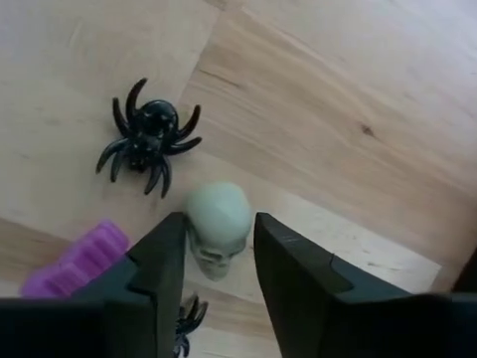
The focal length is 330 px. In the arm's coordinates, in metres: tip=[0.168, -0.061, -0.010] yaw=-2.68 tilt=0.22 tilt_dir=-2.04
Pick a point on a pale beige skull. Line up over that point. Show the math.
Pale beige skull: at (217, 228)
Spot straight below the gripper: (225, 232)
Gap right in the picture ≈ -0.004 m
Gap up in the picture ≈ 0.004 m
Picture right, in the arm's axes = (cos(yaw), sin(yaw)) = (cos(-2.68), sin(-2.68)) = (-0.895, -0.445)
Picture up, in the arm's axes = (-sin(yaw), cos(yaw)) = (0.445, -0.895)
Move = gap right × picture right + gap up × picture up = -0.004 × (-0.895, -0.445) + 0.004 × (0.445, -0.895) = (0.005, -0.002) m
New position = tip + move = (0.168, -0.061) + (0.005, -0.002) = (0.173, -0.063) m
Length of the move = √(0.005² + (-0.002)²) = 0.005 m
Already lined up (within 0.02 m)? 0.005 < 0.02, so yes
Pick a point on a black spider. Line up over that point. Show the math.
Black spider: at (149, 134)
Spot straight below the gripper: (225, 232)
Gap right in the picture ≈ -0.024 m
Gap up in the picture ≈ 0.032 m
Picture right, in the arm's axes = (cos(yaw), sin(yaw)) = (cos(-2.68), sin(-2.68)) = (-0.895, -0.445)
Picture up, in the arm's axes = (-sin(yaw), cos(yaw)) = (0.445, -0.895)
Move = gap right × picture right + gap up × picture up = -0.024 × (-0.895, -0.445) + 0.032 × (0.445, -0.895) = (0.036, -0.018) m
New position = tip + move = (0.168, -0.061) + (0.036, -0.018) = (0.204, -0.079) m
Length of the move = √(0.036² + (-0.018)²) = 0.040 m
Already lined up (within 0.02 m)? 0.040 ≥ 0.02, so no
